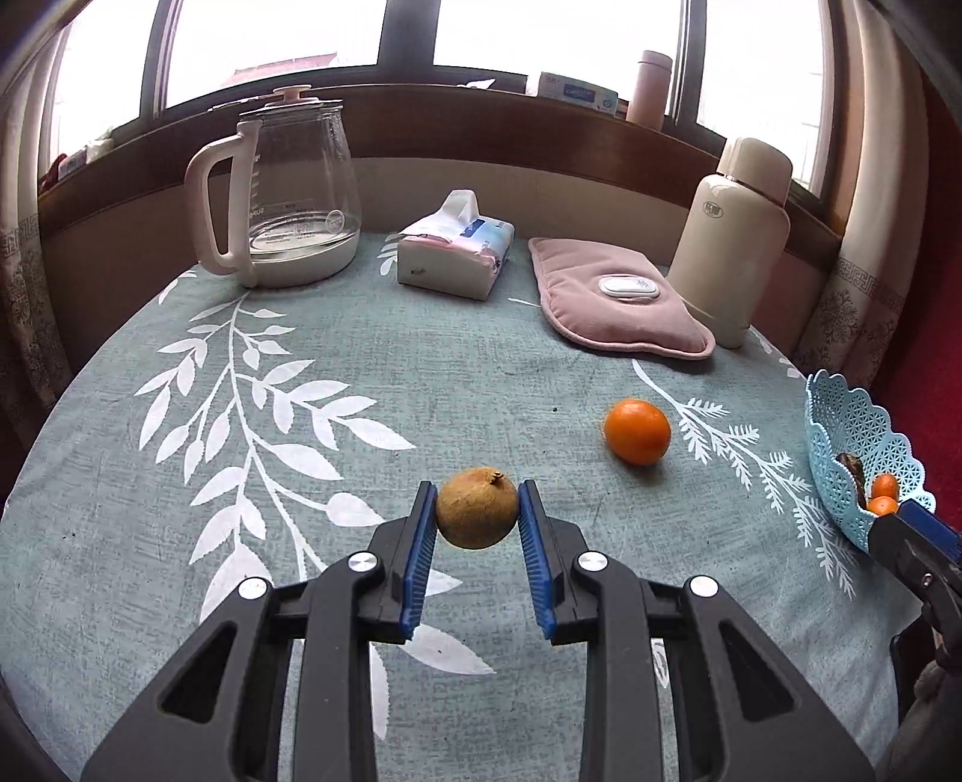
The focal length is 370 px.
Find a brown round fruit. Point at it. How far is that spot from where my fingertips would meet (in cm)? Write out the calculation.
Where the fingertips would meet: at (476, 493), depth: about 13.1 cm
Brown round fruit: at (477, 509), depth: about 10.8 cm
Forward = object depth - fingertip depth = 10.8 - 13.1 = -2.3 cm
Right of the fingertips: about 0.0 cm
Down from the fingertips: about -0.1 cm
Straight-line distance = sqrt(forward^2 + right^2 + down^2) = sqrt((-2.3)^2 + 0.0^2 + (-0.1)^2) = 2.3 cm
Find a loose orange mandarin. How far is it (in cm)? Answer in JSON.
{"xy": [638, 432], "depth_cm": 19.6}
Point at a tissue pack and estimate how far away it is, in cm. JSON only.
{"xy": [454, 244], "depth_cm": 31.4}
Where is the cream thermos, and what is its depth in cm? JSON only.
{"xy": [740, 235], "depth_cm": 28.7}
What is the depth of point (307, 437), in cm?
19.2
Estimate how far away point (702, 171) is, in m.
0.463
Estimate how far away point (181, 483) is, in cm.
15.0
